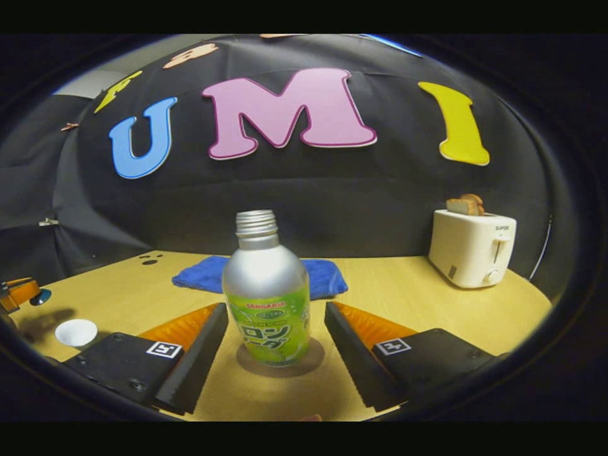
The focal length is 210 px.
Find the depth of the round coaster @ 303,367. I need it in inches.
6.6 inches
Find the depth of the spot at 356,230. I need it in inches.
18.3 inches
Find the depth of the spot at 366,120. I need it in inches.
14.3 inches
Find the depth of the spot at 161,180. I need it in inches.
17.3 inches
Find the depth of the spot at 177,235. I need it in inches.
20.1 inches
